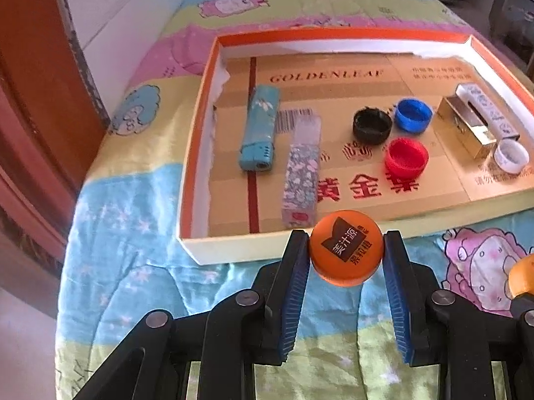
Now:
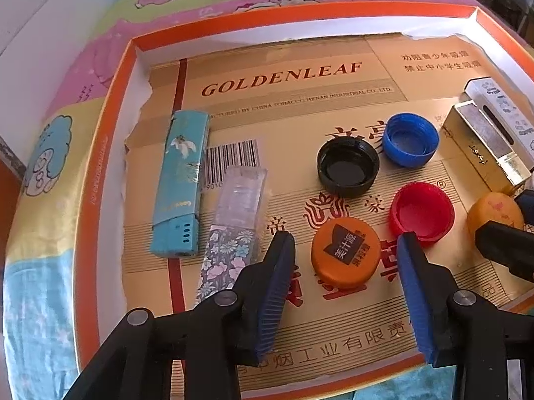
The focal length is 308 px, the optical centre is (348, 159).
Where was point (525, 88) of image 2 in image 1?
[503, 93]
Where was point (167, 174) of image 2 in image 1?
[253, 119]
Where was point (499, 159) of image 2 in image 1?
[474, 130]
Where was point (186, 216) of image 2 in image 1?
[266, 143]
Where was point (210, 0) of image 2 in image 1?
[266, 18]
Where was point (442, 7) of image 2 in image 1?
[445, 34]
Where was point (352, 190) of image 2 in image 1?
[375, 139]
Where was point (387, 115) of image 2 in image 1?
[398, 100]
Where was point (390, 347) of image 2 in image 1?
hidden
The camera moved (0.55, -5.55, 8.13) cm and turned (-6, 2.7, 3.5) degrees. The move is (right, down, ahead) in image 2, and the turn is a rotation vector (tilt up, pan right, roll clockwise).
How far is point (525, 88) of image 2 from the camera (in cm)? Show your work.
Same point in image 1: (503, 93)
Lens distortion: too large to triangulate
Estimated depth ≈ 21.6 cm
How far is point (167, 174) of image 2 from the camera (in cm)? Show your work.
Same point in image 1: (253, 119)
Lens distortion: too large to triangulate
Estimated depth ≈ 13.3 cm
